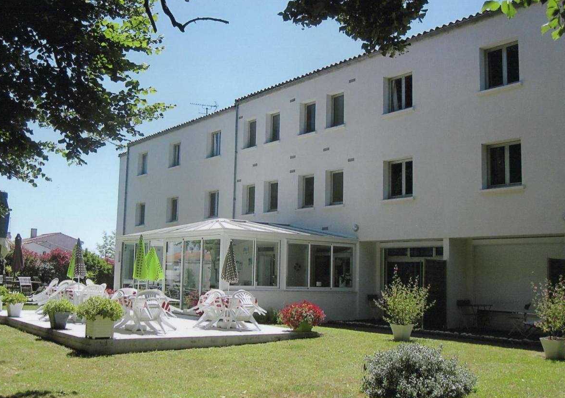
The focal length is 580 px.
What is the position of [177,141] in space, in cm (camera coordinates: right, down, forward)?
(-500, -274, 2755)

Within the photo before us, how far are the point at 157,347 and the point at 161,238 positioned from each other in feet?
27.8

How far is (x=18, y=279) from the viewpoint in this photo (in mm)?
23420

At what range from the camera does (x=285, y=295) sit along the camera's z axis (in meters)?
17.9

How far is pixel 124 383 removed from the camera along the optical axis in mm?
7871

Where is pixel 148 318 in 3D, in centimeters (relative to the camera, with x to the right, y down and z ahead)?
(-277, 246, 1192)

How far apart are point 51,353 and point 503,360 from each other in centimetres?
817

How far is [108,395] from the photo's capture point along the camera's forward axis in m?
7.16

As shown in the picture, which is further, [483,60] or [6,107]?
[483,60]

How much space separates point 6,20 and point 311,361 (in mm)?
7133

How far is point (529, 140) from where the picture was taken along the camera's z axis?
1483 centimetres

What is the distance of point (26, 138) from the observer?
749 centimetres

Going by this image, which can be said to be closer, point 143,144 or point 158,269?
point 158,269

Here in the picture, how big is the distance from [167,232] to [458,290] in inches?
367

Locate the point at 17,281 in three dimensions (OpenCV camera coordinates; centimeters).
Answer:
(-1094, 339, 2379)

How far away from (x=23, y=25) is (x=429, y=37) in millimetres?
13198

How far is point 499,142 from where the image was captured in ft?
50.9

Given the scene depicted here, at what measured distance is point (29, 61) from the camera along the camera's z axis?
731 cm

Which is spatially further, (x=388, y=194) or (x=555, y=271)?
(x=388, y=194)

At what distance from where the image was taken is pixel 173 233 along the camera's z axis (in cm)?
1836

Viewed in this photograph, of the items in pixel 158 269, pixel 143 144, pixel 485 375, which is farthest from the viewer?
pixel 143 144

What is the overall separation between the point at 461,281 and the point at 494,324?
5.05 ft

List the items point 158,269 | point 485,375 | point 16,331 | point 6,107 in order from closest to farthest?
point 6,107 < point 485,375 < point 16,331 < point 158,269
